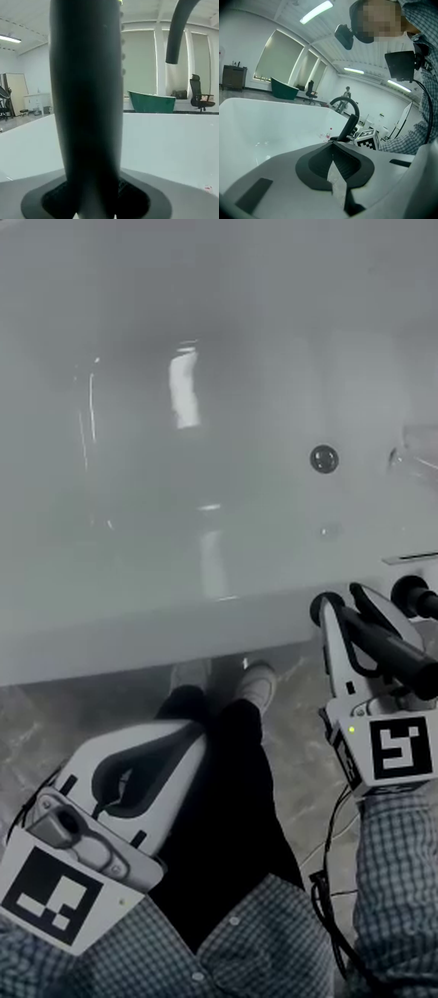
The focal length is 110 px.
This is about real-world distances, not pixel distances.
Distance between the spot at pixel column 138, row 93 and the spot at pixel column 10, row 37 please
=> 4.24 meters.
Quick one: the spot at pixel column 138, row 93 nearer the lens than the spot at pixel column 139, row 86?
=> Yep.
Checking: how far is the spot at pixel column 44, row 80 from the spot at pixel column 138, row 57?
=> 3.73 meters.
